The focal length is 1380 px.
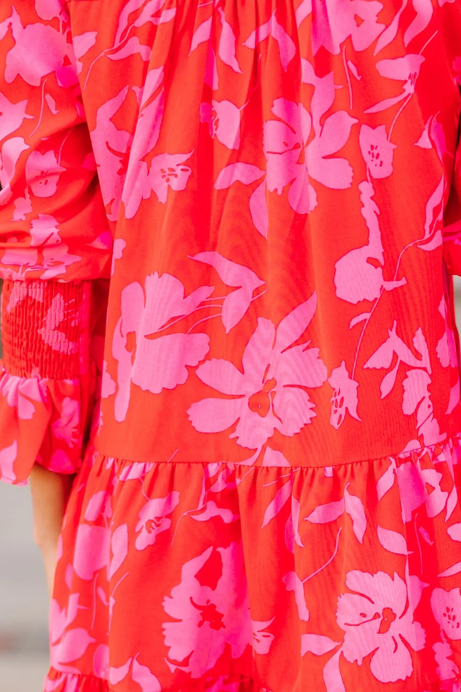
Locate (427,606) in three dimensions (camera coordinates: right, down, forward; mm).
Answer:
(191, 253, 1320)

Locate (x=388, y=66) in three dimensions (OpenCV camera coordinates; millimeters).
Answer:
(146, -257, 1279)

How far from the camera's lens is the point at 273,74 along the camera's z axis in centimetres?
130

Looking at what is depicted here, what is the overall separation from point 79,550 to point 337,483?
0.31m

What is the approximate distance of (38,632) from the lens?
12.5 feet

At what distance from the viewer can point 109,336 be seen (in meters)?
1.42

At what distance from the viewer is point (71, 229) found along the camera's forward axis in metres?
1.45

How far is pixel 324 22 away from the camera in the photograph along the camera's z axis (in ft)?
4.21

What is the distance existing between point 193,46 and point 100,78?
11 centimetres

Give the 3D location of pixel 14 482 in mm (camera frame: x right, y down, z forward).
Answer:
(-237, 151, 1522)

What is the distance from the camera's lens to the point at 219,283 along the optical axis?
4.42 feet

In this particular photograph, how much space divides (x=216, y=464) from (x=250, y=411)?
0.21 feet

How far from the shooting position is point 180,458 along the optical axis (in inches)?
53.7

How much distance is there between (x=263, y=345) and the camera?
4.40 feet

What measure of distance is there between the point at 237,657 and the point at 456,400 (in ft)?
1.13

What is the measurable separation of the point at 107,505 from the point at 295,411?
25 cm

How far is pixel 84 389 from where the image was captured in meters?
1.51

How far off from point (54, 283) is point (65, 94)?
19 centimetres
